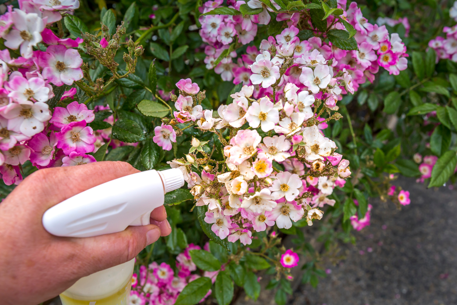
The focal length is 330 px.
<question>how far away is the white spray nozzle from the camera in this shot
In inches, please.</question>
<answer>8.9</answer>
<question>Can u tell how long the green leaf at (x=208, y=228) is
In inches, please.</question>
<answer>2.0</answer>
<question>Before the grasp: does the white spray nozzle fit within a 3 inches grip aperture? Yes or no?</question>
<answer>yes</answer>
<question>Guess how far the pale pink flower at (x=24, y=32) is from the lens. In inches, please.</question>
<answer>9.6</answer>
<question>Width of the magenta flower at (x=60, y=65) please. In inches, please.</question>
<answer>1.6</answer>
